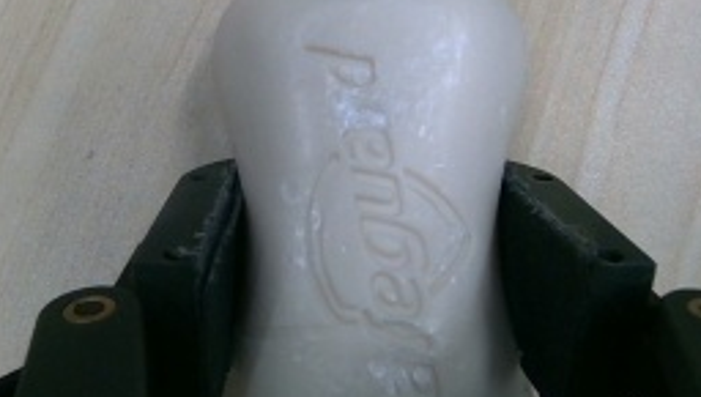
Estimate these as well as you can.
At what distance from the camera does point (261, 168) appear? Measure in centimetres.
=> 7.6cm, roughly.
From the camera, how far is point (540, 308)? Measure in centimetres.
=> Depth: 7.7cm.
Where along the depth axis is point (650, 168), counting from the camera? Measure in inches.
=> 4.6in, roughly.
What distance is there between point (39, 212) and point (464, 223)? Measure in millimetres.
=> Around 83mm.
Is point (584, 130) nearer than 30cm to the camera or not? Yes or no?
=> yes
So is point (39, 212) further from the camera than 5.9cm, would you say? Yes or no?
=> yes
